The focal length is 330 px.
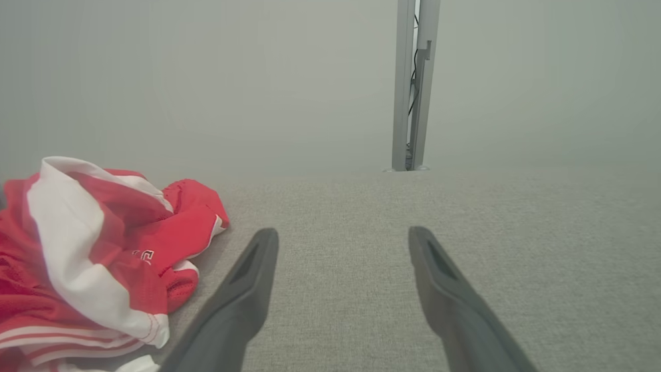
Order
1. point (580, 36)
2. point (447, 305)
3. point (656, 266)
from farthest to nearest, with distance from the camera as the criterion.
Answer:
point (580, 36) > point (656, 266) > point (447, 305)

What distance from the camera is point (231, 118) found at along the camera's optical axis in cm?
69.0

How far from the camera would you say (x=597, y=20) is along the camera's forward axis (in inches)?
22.38

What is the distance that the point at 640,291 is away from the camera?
8.55 inches

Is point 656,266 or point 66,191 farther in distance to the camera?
point 656,266

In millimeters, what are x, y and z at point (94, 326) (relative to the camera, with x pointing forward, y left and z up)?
(196, 141, -84)

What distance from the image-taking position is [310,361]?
7.71 inches

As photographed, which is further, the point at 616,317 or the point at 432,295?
the point at 616,317

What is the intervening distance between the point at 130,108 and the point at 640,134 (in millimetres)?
1081

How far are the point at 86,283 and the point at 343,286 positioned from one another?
0.157 m

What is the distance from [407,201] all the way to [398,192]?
0.026 m

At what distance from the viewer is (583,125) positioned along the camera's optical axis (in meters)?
0.662

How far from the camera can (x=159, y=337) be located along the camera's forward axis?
201 millimetres

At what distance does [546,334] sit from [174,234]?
27.6 centimetres

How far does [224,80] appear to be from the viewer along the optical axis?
0.653m

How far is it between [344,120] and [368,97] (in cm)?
6.9

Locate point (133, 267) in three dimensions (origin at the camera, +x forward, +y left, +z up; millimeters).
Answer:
(212, 125, -52)

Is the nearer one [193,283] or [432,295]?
[432,295]

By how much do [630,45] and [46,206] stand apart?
876 mm

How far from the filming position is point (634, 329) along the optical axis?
192mm

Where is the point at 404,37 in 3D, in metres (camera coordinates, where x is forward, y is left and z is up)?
(0.605, -0.137, 0.275)

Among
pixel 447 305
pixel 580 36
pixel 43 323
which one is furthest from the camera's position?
pixel 580 36

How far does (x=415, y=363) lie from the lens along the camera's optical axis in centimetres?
18.9
